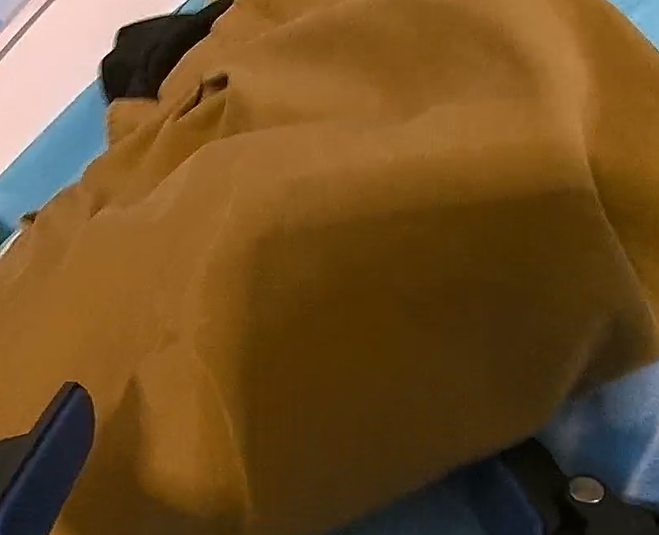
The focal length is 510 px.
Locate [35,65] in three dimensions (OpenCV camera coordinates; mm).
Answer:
(-298, -213, 431)

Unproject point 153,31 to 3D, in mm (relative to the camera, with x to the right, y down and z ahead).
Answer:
(-135, -188, 353)

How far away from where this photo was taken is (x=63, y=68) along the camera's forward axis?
44.3 centimetres

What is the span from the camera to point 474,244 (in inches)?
3.03

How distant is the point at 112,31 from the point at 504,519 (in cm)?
51.5

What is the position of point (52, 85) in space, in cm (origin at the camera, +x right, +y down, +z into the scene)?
(-28.6, -19.4, 45.2)

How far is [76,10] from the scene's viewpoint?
0.407 m

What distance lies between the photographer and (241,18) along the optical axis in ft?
0.843

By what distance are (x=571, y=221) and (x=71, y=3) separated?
502mm

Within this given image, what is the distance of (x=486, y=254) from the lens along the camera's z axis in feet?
0.252

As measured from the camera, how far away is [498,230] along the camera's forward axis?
76 millimetres

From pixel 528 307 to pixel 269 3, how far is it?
0.241 meters

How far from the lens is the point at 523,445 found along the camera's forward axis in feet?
0.284

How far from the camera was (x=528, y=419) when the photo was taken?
0.081 m

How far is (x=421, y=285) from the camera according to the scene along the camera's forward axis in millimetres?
80

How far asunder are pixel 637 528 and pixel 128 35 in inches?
17.81
